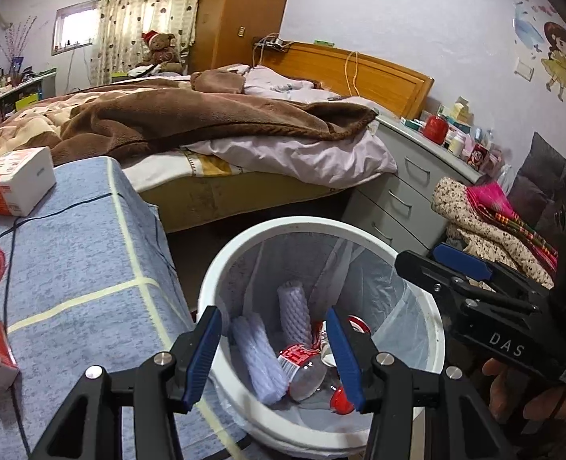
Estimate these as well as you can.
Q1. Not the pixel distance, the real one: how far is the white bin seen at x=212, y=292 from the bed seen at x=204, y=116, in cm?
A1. 51 cm

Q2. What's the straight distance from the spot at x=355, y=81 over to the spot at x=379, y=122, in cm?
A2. 60 cm

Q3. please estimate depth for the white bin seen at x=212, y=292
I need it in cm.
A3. 19 cm

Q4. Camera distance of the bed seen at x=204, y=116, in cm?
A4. 55 cm

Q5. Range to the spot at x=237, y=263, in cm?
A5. 24 cm

